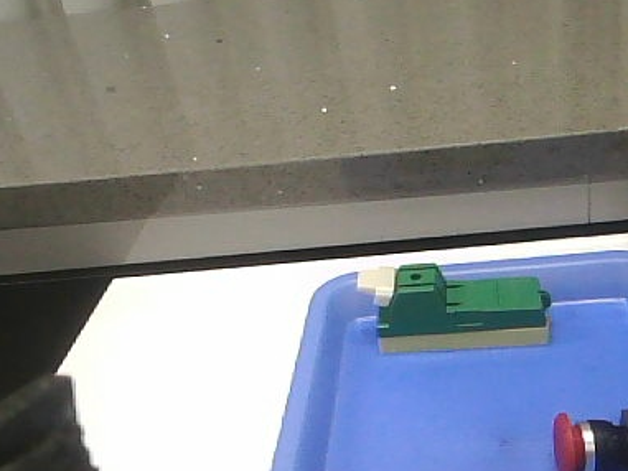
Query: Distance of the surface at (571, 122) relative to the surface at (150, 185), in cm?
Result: Somewhere around 34.1 centimeters.
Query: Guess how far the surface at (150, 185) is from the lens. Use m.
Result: Maybe 0.679 meters.
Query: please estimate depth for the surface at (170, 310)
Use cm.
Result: I'd estimate 66.2 centimeters.
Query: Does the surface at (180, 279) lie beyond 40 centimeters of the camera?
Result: Yes
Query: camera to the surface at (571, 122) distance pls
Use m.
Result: It's about 0.630 meters away.
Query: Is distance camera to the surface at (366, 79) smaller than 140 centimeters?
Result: Yes
